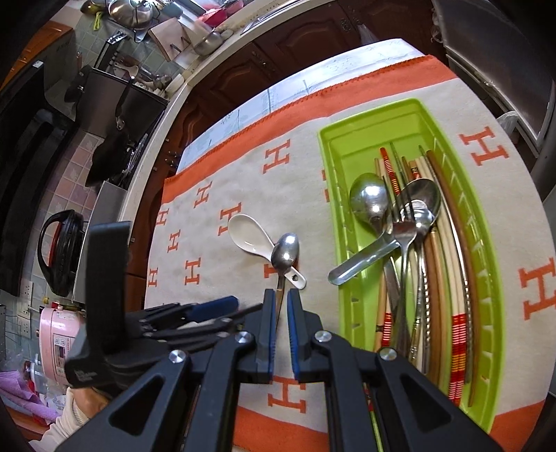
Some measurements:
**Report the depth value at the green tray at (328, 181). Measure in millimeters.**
170 millimeters

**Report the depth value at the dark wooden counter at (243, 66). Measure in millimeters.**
627 millimeters

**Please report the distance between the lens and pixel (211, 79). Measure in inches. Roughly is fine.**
26 inches

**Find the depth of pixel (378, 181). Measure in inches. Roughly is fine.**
7 inches

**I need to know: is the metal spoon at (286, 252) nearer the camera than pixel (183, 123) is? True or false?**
True

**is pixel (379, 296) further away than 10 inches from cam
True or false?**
False

